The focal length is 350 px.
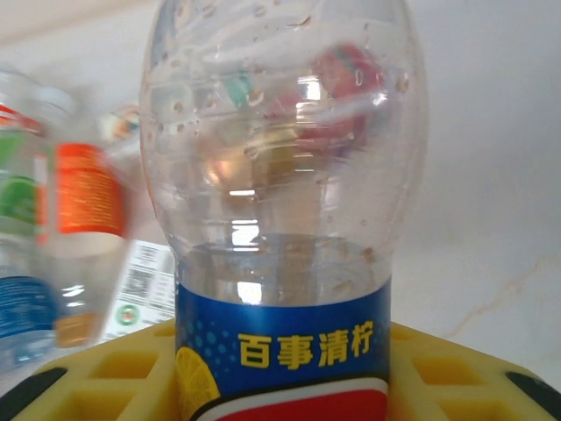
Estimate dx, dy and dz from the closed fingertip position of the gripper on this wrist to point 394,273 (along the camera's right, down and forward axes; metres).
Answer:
(0.079, 0.010, 0.144)

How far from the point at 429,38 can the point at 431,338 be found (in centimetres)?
30.6

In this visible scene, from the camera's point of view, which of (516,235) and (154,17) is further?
(154,17)

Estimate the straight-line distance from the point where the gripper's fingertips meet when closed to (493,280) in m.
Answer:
0.190

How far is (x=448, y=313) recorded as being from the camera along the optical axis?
0.222m

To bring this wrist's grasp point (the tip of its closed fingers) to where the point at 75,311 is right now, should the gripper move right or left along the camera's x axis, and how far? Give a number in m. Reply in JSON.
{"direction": "left", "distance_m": 0.142}

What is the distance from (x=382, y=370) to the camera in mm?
62

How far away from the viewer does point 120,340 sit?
7.5 centimetres

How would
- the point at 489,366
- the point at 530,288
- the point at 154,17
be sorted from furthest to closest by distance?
1. the point at 154,17
2. the point at 530,288
3. the point at 489,366

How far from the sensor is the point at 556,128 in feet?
0.819

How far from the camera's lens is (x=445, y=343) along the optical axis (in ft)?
0.245

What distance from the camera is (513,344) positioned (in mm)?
208

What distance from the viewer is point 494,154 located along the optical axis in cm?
25.3

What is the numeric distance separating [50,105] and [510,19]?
0.425 metres

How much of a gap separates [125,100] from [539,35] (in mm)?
381

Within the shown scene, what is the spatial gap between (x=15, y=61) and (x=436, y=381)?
21.54 inches

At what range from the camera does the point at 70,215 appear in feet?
0.806

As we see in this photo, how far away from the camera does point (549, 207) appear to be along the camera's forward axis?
23.2 centimetres

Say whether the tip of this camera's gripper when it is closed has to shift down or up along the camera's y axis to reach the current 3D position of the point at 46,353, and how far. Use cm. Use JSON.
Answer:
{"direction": "down", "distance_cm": 6.8}

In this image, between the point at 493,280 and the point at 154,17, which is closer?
the point at 493,280

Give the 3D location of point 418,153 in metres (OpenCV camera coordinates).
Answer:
(0.108, -0.044, 0.265)

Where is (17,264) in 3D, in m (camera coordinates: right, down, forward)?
(-0.206, 0.042, 0.269)

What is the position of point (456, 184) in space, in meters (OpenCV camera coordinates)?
(0.130, -0.019, 0.251)

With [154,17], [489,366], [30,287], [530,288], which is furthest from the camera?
[154,17]

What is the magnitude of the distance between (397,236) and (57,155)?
26.2 centimetres

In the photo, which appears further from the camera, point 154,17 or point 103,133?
point 154,17
